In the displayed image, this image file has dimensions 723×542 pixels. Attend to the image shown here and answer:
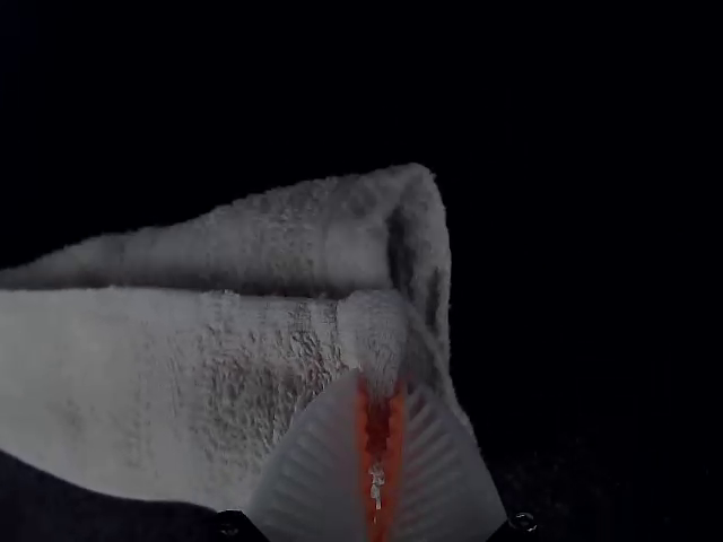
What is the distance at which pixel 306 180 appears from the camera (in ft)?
0.58

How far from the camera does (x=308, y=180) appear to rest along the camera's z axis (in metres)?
0.17

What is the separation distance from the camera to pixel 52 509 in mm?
260

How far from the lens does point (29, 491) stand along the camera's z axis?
0.892 ft

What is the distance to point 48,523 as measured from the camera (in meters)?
0.27

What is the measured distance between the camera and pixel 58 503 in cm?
25.5

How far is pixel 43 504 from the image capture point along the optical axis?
265 mm

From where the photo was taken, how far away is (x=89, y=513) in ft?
0.78
